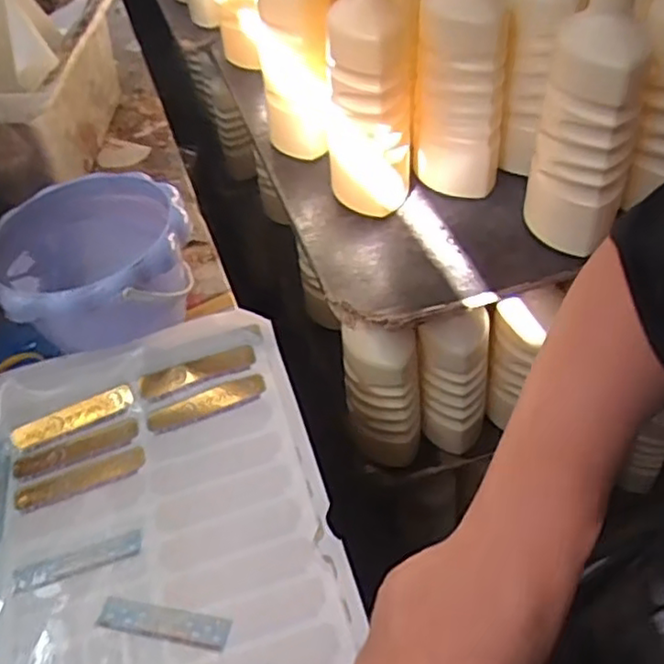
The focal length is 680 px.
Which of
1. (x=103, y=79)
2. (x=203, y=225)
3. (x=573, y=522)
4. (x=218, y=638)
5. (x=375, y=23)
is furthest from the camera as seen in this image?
(x=103, y=79)

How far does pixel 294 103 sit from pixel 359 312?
251 mm

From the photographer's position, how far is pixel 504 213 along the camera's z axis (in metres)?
0.63

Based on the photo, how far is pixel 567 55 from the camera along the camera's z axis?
0.45m

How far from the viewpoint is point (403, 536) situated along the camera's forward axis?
0.89m

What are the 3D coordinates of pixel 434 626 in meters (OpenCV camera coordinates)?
(0.049, 0.142, 0.331)

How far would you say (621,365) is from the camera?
35.5cm

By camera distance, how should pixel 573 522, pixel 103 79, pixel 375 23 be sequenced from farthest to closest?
pixel 103 79 → pixel 375 23 → pixel 573 522

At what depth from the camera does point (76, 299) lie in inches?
18.60

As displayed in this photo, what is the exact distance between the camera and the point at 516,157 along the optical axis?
2.167 feet

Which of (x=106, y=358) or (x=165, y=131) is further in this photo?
(x=165, y=131)

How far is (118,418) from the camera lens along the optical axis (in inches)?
20.88

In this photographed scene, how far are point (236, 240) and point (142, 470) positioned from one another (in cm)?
72.0

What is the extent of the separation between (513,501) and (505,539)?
0.02m

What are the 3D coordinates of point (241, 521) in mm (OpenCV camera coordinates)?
(-62, 129, 466)

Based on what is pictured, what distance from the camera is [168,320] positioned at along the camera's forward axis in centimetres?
58.6

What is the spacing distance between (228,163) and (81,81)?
1.649 ft

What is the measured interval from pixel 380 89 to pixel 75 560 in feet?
1.35

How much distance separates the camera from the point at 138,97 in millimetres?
893

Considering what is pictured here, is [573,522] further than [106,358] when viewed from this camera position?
No

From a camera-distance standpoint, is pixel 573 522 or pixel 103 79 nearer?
pixel 573 522

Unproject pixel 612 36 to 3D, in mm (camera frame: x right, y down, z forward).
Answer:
(192, -203, 456)

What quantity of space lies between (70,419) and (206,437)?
0.369 ft
